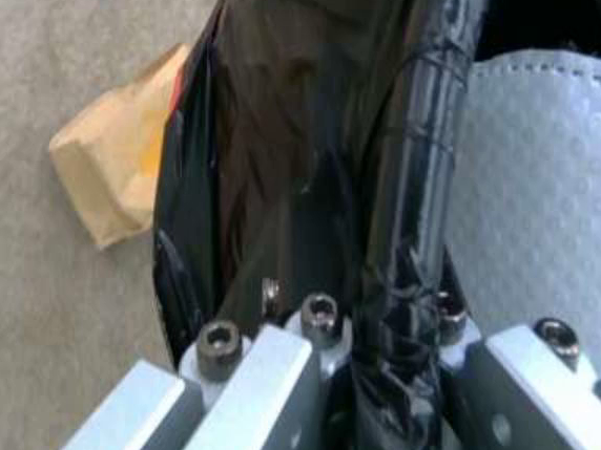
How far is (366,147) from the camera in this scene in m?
0.096

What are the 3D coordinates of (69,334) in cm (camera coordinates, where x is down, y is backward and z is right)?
(7.2, -46.3, -20.5)

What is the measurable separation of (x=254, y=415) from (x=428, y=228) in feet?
0.110

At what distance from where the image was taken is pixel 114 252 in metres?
0.500

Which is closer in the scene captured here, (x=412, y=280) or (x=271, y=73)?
(x=412, y=280)

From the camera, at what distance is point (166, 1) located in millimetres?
619

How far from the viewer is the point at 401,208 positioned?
0.257ft

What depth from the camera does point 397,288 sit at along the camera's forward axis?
0.258 ft

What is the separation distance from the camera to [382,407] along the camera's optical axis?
0.266 feet

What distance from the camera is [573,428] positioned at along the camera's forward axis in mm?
69

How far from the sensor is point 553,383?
75 mm

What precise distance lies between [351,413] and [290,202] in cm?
3.3

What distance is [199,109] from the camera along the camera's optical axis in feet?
0.420

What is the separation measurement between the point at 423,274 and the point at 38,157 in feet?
1.617

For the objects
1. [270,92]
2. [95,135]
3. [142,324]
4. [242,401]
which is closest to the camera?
[242,401]

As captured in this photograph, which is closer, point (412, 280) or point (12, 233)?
point (412, 280)

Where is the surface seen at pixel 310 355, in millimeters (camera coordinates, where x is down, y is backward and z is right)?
(15, -82, 2)

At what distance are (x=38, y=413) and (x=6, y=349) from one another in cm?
4.8

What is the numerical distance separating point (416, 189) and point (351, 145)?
2.2 centimetres

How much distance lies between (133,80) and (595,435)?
0.559 metres

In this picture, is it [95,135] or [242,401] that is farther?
[95,135]

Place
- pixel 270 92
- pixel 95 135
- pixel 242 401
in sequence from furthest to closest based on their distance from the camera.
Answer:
pixel 95 135 > pixel 270 92 > pixel 242 401

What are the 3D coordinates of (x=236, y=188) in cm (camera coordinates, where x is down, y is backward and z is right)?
(-0.6, -11.8, -1.4)
